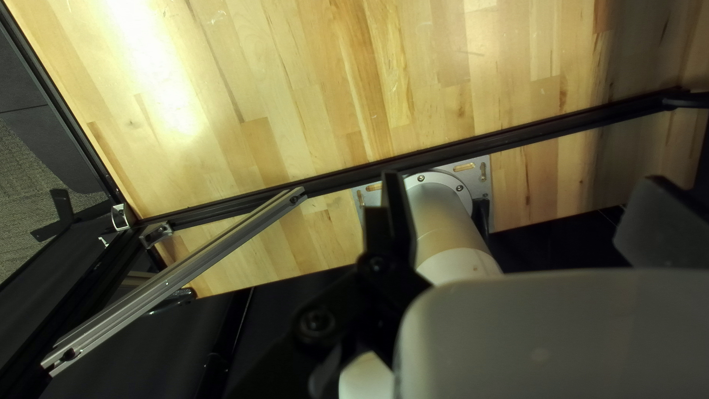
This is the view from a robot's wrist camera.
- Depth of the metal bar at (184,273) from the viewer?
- 38.9 cm.
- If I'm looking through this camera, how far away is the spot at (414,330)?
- 7.1 cm.
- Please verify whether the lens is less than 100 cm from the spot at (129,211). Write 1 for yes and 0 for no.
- 1
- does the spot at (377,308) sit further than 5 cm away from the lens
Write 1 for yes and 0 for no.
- 1
